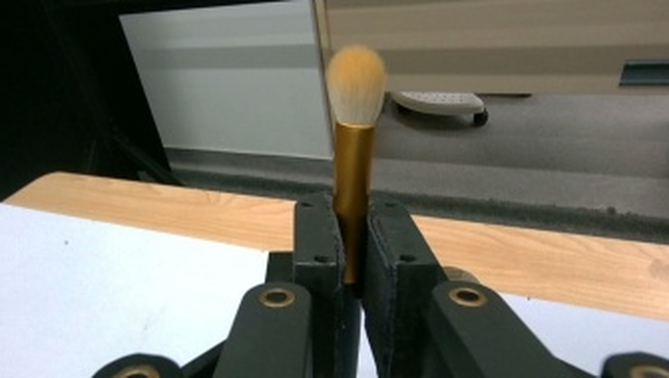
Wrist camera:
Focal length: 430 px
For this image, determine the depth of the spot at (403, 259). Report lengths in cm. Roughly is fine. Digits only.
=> 8
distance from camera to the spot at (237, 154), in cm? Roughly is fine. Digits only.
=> 168
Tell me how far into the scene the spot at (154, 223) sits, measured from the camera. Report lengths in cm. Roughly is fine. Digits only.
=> 44
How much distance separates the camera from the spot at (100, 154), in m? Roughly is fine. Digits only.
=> 1.47
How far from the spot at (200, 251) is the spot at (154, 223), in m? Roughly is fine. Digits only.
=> 0.11
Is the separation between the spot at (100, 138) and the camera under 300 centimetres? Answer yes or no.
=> Yes
